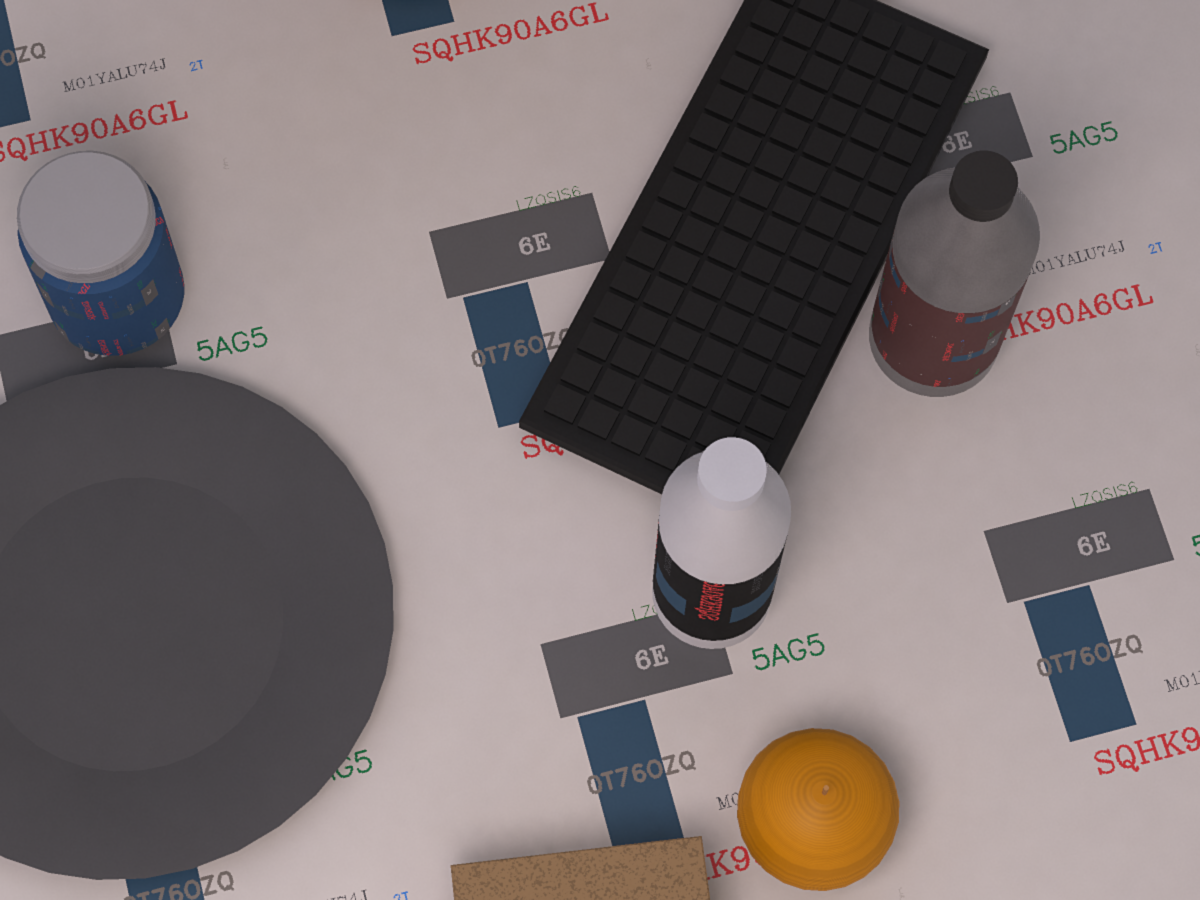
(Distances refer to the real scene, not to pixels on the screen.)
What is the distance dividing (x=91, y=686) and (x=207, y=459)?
0.422ft

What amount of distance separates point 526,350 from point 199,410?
171mm

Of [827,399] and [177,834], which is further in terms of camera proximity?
[827,399]

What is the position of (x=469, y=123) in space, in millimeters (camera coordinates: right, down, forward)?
(-70, -174, 1510)

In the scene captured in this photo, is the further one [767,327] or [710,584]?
[767,327]

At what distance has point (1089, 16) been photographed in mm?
1536

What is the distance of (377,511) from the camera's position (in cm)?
143.7

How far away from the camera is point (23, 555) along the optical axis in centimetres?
142.2

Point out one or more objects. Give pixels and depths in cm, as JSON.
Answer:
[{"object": "jar", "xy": [100, 253], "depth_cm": 136.5}, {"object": "bottle", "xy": [953, 276], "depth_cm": 132.9}]

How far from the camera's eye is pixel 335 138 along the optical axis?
1.51 m

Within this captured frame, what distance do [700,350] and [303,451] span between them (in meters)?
0.21

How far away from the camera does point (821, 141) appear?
149.0 cm

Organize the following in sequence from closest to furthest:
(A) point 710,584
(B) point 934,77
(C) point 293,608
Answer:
(A) point 710,584 < (C) point 293,608 < (B) point 934,77

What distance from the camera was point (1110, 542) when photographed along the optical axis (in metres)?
1.44

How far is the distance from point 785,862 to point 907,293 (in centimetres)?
27.8

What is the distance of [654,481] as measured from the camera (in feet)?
4.69

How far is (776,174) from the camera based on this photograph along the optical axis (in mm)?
1483

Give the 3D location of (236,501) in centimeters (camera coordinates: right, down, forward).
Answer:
(-18.4, 2.6, 143.2)
